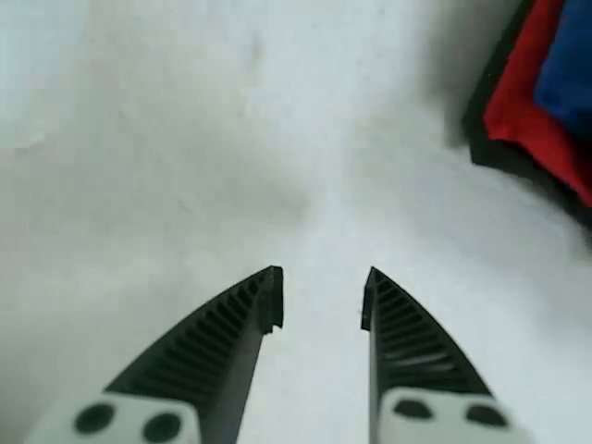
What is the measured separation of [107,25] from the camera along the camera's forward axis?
0.466 ft

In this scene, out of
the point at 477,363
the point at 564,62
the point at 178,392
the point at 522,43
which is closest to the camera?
the point at 178,392

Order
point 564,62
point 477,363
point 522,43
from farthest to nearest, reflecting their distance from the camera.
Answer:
point 477,363, point 522,43, point 564,62

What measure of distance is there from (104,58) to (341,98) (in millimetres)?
83

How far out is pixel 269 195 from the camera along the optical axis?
154mm

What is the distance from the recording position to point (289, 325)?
0.159m

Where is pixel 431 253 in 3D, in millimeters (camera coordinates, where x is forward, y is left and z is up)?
(165, -50, -12)

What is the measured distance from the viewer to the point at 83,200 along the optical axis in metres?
0.146

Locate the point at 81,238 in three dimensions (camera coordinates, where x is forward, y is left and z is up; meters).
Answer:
(0.147, 0.079, -0.006)

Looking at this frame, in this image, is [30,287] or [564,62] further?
[30,287]

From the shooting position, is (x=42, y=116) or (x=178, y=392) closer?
(x=178, y=392)

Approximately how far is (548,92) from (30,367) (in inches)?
7.43

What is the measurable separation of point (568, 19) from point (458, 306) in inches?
4.14

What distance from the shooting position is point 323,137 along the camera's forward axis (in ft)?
0.509

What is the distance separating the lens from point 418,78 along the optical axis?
6.21 inches

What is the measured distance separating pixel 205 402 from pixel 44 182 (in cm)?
10.6

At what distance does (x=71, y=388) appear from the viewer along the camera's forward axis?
0.150 meters

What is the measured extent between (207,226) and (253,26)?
0.073 meters

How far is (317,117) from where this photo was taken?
0.506ft

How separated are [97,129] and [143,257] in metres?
0.047

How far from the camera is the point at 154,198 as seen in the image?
14.9 cm

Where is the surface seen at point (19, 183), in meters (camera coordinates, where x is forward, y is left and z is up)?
(0.143, 0.098, 0.013)

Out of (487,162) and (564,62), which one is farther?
(487,162)
